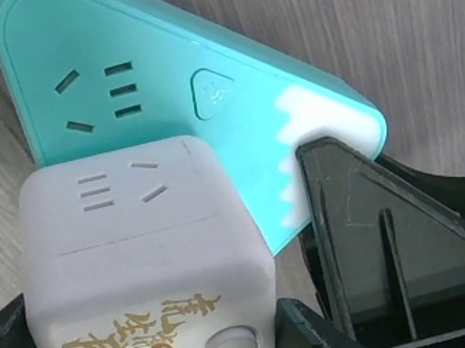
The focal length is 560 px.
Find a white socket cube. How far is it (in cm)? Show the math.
Pixel: (151, 281)
Opposite edges: (26, 316), (271, 258)
Size in the image = √((271 - 26)² + (316 - 258)²) = 252 px
Real size ≈ 5.6 cm
Depth = focal length × real size / size in the image = 560 × 5.6 / 252 = 12.4 cm
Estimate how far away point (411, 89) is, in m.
0.299
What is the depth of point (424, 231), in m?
0.197
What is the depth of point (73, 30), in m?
0.147
